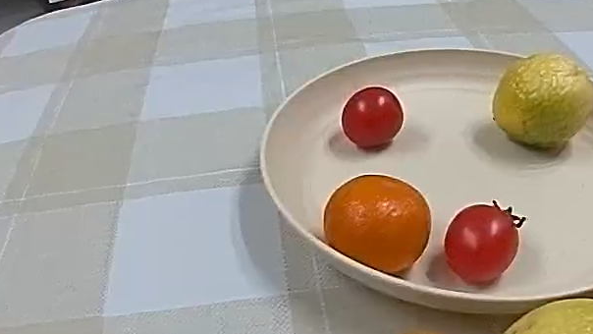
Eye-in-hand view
Q1. Can you tell how far the tomato seen at column 482, row 237 is from the camera? (in centimeters) Reply in plain English.
A1. Somewhere near 28 cm.

Q2. How wide should I open the fingers to get around the orange seen at column 373, row 219? (in centimeters) Reply in plain English.
A2. I'd estimate 5 cm.

Q3. Estimate depth: the orange seen at column 373, row 219. (in centimeters) Reply in plain English.
A3. 28 cm.

Q4. How distant is the orange seen at column 373, row 219 from the tomato seen at column 482, row 237? (in centimeters) Reply in plain English.
A4. I'd say 5 cm.

